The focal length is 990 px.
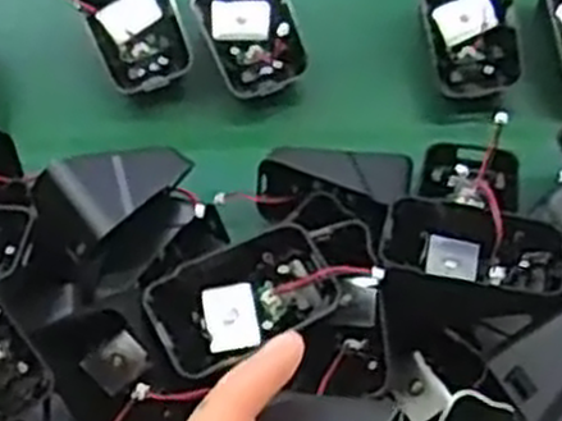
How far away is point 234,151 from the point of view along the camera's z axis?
18.97 inches

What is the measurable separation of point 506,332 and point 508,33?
0.569 ft

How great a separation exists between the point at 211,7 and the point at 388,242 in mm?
179

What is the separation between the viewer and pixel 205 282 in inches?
15.49

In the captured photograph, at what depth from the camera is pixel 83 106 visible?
51.4 centimetres

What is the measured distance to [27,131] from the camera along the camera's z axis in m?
0.505

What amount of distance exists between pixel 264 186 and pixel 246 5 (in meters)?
0.106

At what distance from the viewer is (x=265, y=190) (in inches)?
17.87

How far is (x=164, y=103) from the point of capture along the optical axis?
509mm

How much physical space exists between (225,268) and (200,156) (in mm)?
99

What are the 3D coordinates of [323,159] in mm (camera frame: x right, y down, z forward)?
(18, -22, 439)

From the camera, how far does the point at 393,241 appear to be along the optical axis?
0.388 meters

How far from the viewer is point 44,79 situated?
515 mm

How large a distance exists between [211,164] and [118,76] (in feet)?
0.212

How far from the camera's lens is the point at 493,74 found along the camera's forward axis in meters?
0.502

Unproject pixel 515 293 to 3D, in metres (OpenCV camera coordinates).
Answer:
(0.089, 0.032, 0.382)

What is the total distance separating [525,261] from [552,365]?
0.161 ft

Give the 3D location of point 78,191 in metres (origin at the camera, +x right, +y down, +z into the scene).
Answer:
(-0.083, -0.008, 0.404)
